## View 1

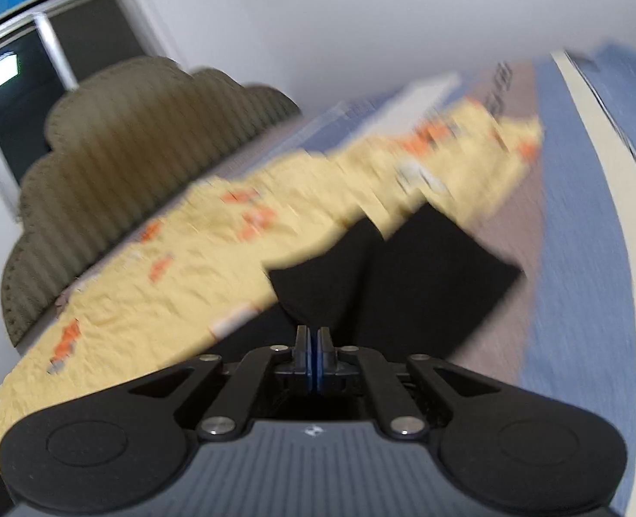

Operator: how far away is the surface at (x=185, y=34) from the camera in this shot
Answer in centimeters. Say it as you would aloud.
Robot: One hundred forty-eight centimetres
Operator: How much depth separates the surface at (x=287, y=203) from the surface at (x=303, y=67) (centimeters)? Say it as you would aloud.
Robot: One hundred thirty-five centimetres
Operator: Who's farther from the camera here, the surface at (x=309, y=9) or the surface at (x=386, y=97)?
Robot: The surface at (x=309, y=9)
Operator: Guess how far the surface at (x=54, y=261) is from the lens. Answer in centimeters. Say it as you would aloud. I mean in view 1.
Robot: One hundred six centimetres
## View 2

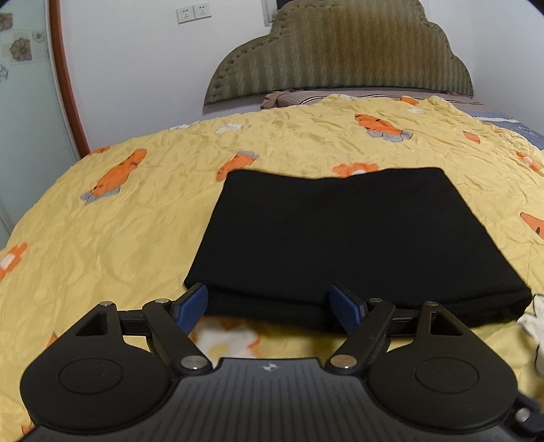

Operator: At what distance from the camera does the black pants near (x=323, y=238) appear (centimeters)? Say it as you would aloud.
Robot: Twenty-one centimetres
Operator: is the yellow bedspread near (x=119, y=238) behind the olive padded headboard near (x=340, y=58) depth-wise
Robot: No
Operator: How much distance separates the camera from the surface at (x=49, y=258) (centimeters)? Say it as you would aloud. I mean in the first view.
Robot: One hundred five centimetres
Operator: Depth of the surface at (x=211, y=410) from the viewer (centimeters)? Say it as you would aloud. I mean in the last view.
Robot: Four centimetres
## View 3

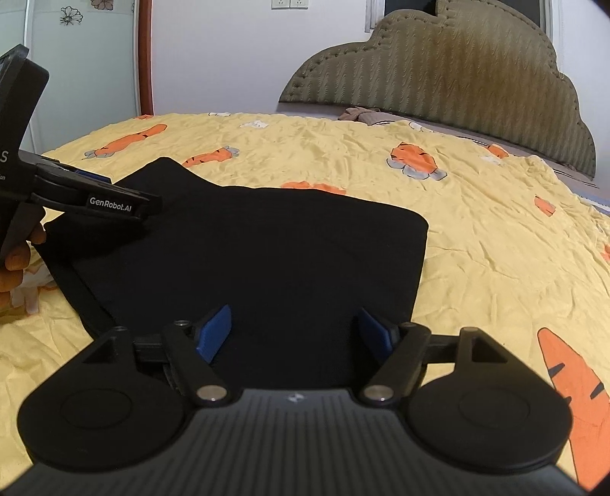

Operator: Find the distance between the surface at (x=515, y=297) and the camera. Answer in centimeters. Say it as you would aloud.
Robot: Nineteen centimetres
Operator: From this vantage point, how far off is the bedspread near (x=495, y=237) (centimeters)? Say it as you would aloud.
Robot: Twenty-seven centimetres
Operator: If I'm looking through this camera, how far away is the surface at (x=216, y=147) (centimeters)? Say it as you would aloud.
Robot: Forty-six centimetres
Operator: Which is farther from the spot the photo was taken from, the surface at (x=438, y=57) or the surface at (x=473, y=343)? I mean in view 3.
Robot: The surface at (x=438, y=57)
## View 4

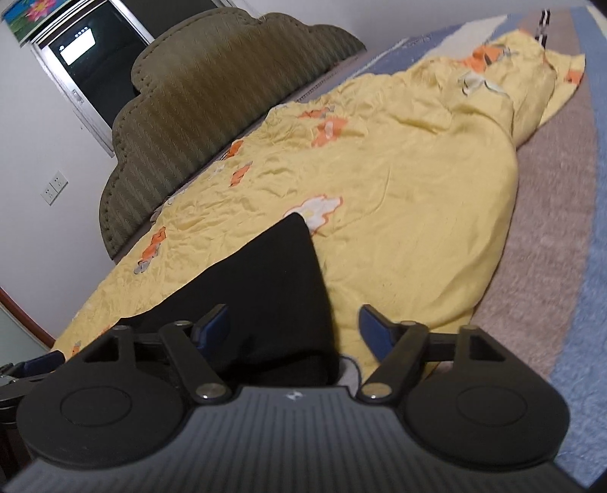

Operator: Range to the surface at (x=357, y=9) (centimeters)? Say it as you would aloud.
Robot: One hundred fifty centimetres
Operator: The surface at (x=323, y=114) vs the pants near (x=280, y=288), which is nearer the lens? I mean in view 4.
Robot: The pants near (x=280, y=288)
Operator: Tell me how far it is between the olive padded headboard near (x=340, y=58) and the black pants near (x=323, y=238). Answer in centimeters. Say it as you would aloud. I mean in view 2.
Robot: One hundred forty-one centimetres
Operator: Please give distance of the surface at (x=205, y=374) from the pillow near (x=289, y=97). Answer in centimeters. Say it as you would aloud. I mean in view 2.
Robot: One hundred twenty-six centimetres
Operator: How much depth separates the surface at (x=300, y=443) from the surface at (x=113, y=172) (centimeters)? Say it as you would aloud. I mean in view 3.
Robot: Thirty-three centimetres
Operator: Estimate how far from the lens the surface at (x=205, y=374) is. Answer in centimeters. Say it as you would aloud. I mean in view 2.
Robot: Six centimetres
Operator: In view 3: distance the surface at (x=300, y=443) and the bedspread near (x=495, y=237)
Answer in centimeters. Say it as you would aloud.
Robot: Thirty-three centimetres
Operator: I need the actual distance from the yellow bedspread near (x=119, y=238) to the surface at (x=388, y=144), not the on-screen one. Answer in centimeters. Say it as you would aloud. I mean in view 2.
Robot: Forty-seven centimetres
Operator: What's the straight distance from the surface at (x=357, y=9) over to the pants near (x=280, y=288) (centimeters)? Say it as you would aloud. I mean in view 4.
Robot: Two hundred twenty-three centimetres
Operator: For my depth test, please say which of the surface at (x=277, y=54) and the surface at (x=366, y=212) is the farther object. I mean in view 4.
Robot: The surface at (x=277, y=54)
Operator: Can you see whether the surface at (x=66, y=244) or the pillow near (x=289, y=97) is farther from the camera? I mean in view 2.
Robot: The pillow near (x=289, y=97)
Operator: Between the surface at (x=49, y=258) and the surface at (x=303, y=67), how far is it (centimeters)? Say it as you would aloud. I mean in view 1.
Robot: One hundred eighty-six centimetres
